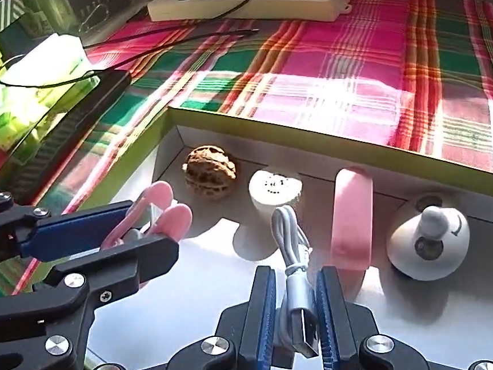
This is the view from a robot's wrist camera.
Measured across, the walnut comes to 0.030 meters.
